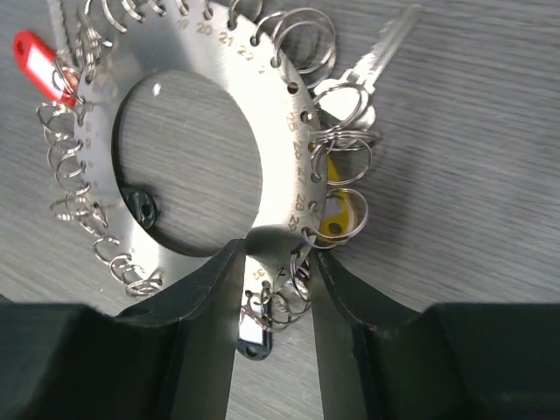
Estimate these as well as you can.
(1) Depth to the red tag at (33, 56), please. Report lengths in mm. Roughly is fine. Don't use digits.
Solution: One hundred seventy-five millimetres
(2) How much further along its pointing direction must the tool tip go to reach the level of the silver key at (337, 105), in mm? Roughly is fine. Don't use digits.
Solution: Thirty-one millimetres
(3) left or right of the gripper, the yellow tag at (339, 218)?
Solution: Right
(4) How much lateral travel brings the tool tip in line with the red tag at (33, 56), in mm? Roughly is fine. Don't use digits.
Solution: Left by one hundred twenty-six millimetres
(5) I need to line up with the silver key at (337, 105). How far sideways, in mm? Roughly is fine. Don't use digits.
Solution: Right by twenty-four millimetres
